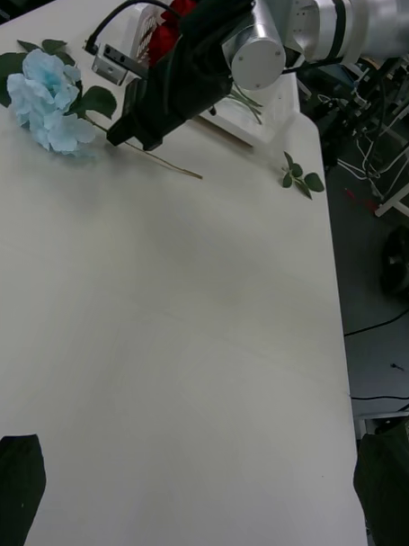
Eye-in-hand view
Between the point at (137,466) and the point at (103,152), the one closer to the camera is the point at (137,466).
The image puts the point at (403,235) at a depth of 94.4 inches.
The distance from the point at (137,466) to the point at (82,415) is 2.8 inches.
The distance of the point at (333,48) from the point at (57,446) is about 21.9 inches.
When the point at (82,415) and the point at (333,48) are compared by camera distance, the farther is the point at (333,48).
